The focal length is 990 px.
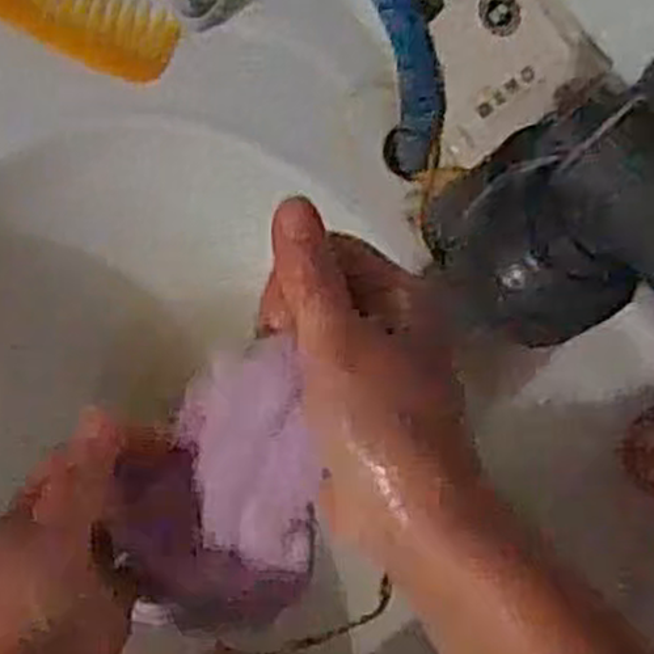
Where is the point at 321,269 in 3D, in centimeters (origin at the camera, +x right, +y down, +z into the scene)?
(-0.3, -1.9, 34.8)

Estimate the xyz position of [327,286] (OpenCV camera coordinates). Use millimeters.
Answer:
(-1, -14, 348)

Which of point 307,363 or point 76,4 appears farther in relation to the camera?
point 76,4

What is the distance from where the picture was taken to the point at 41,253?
0.532 metres

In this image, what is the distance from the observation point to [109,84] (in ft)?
1.748

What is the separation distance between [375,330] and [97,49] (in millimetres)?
272

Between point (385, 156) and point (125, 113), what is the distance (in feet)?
0.467

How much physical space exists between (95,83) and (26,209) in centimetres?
7.6

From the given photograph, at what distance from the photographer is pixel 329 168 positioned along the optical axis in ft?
1.818

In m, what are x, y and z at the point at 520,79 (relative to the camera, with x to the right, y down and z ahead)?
(0.090, -0.117, 0.509)

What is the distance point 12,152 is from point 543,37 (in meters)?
0.271

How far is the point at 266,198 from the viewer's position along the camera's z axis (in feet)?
1.826

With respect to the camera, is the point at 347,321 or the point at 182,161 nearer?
the point at 347,321

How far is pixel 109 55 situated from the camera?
530mm

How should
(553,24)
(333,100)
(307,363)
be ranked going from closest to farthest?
(307,363)
(553,24)
(333,100)

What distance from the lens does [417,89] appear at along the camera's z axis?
0.539 metres

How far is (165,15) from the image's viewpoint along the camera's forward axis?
0.530m

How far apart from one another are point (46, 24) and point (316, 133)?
156 millimetres

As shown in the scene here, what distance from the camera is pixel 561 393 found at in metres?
0.553

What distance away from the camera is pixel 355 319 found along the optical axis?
13.76 inches

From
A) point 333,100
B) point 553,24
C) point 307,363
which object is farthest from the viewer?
point 333,100

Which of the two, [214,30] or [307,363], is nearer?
[307,363]
